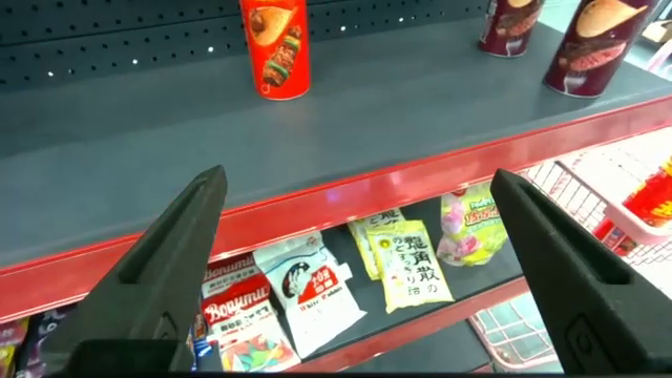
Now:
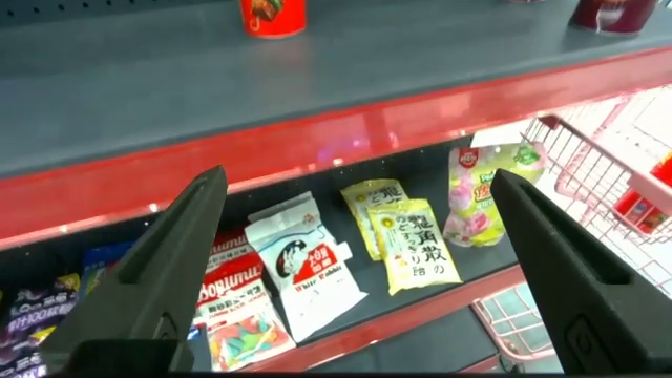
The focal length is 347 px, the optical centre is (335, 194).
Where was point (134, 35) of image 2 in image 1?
[159, 94]
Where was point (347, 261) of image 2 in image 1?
[347, 281]
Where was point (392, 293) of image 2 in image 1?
[389, 311]
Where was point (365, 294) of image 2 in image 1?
[364, 313]
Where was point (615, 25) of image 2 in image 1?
[580, 89]
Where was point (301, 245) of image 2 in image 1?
[305, 266]
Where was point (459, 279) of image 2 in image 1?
[451, 298]
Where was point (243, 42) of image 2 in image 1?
[254, 103]
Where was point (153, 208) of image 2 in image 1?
hidden
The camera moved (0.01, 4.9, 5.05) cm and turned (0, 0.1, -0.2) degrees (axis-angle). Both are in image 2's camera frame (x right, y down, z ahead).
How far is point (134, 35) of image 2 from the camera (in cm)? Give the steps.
In image 1: (159, 94)
Lens distortion: small
Without the rotation = (159, 94) rotated by (0, -0.1, 0.2) degrees = (159, 93)
Shift in y = 93 - 35 = 58 px
Pixels from centre = 93 - 194 = -101 px
Depth = (focal length * move down - pixels from centre * move ahead) / shift = (347 * 4.9 - (-101) * 5.05) / 58 = (1700.3 - (-510.05)) / 58 = 2210.35 / 58 = 38.1 cm
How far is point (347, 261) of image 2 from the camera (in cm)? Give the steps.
In image 1: (347, 281)
Lens distortion: small
Without the rotation = (347, 281) rotated by (0, -0.1, 0.2) degrees = (346, 281)
Shift in y = 281 - 261 = 20 px
Pixels from centre = 281 - 194 = 87 px
Depth = (focal length * move down - pixels from centre * move ahead) / shift = (347 * 4.9 - 87 * 5.05) / 20 = (1700.3 - 439.35) / 20 = 1260.95 / 20 = 63.0 cm
